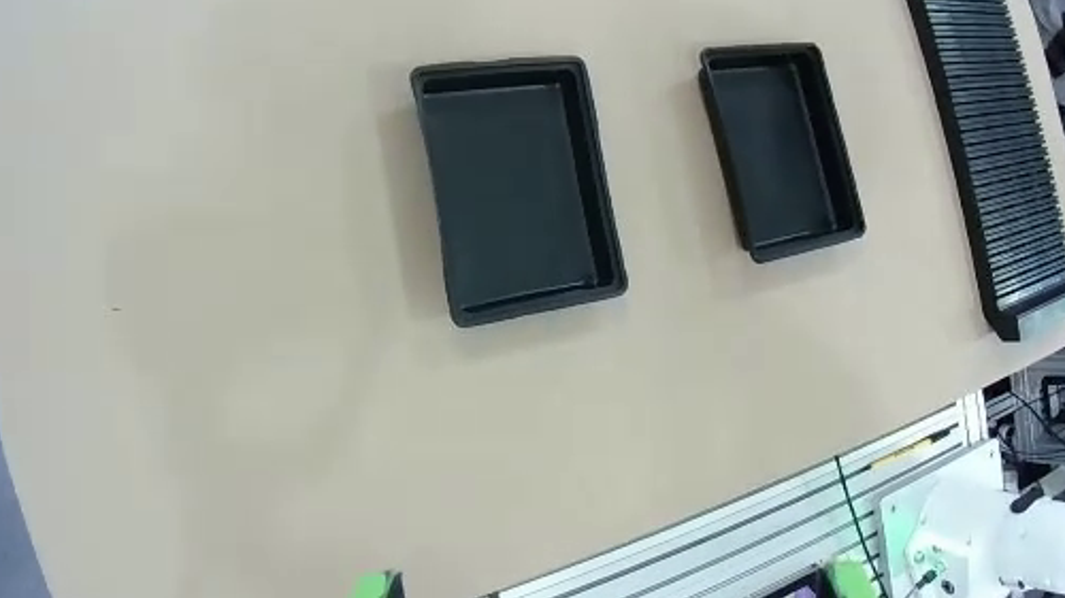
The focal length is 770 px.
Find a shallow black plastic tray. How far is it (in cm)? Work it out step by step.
Location: (510, 126)
Edges: (436, 198), (604, 168)
Size in the image = √((604 - 436)² + (198 - 168)²) = 171 px
True size ≈ 13.0 cm
Depth = focal length × true size / size in the image = 770 × 13.0 / 171 = 58.5 cm
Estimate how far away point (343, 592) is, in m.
0.52
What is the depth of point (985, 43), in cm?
79.1
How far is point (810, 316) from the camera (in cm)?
69.8
